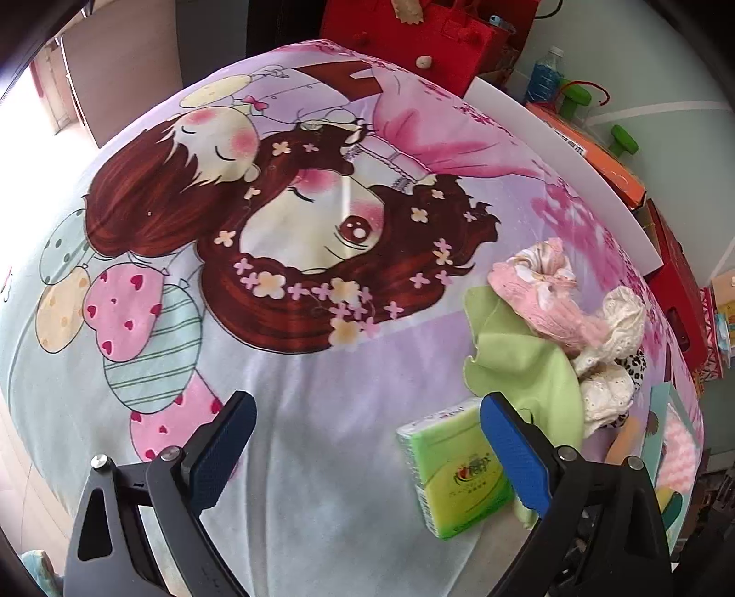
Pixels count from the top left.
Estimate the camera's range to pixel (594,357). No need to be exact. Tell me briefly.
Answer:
Pixel (594,357) is at a depth of 12 centimetres.
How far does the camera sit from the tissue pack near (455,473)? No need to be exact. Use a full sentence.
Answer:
The tissue pack near (455,473) lies at roughly 11 centimetres from the camera.
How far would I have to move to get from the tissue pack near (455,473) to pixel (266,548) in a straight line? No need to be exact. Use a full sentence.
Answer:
Between the tissue pack near (455,473) and pixel (266,548), the distance is 10 centimetres.
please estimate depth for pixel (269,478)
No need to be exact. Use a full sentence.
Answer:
The estimated depth of pixel (269,478) from the camera is 11 centimetres.
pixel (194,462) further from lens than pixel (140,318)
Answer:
no
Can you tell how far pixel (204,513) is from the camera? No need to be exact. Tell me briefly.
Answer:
Judging by eye, pixel (204,513) is 10 centimetres from the camera.
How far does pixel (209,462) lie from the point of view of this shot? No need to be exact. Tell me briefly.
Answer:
Measured from the camera, pixel (209,462) is 7 centimetres away.
